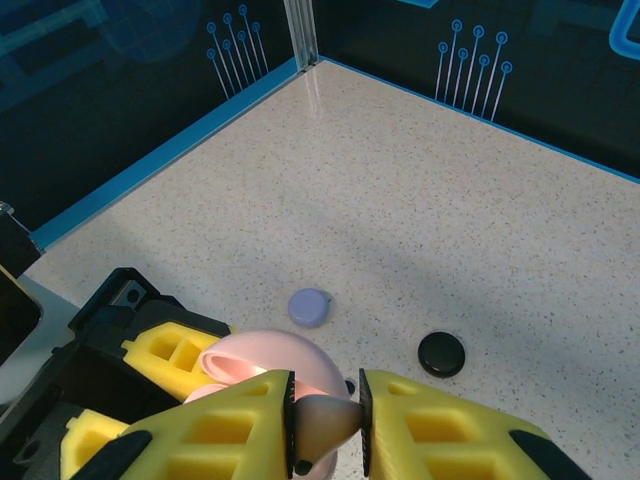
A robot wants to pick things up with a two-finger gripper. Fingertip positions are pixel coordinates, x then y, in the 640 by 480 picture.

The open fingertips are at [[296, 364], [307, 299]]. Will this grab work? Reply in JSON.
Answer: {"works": false, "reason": "finger_hits_object"}

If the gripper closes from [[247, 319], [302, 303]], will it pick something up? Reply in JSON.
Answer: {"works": false, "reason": "finger_hits_object"}

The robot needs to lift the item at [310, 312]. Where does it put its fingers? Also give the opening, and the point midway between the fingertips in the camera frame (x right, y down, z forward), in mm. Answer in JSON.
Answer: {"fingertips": [[282, 320], [336, 301]], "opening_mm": 70, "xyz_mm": [-15, 82, 479]}

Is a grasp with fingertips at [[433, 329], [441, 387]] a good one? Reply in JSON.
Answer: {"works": true}

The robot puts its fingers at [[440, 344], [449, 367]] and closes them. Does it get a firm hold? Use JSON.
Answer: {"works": false, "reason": "too_narrow"}

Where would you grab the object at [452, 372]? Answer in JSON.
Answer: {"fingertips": [[409, 344], [473, 370]]}

